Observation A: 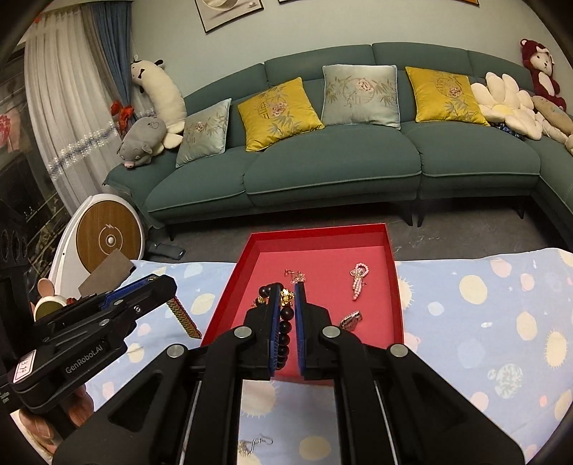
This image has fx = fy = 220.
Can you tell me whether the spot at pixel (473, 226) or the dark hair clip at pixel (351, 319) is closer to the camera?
the dark hair clip at pixel (351, 319)

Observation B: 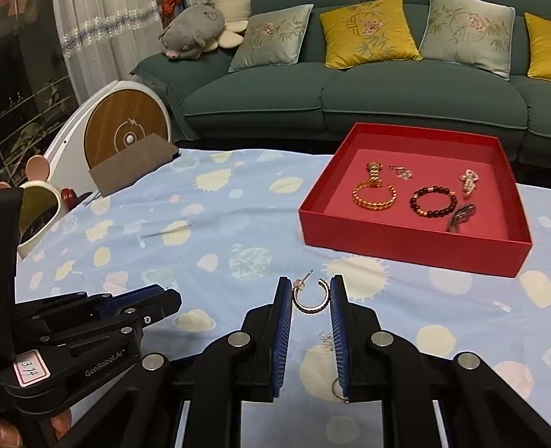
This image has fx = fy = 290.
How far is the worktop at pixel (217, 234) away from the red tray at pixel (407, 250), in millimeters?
233 millimeters

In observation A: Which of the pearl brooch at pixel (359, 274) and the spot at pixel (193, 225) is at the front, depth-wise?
the pearl brooch at pixel (359, 274)

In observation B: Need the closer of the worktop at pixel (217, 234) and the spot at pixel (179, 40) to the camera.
the worktop at pixel (217, 234)

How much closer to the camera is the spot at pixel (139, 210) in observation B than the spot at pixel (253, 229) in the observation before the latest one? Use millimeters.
752 millimeters

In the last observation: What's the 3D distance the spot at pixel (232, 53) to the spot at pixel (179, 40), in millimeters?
381 millimeters

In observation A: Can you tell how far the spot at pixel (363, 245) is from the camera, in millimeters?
365 millimeters

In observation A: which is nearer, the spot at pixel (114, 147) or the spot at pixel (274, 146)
the spot at pixel (274, 146)

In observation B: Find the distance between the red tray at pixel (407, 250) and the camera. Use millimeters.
255 millimeters

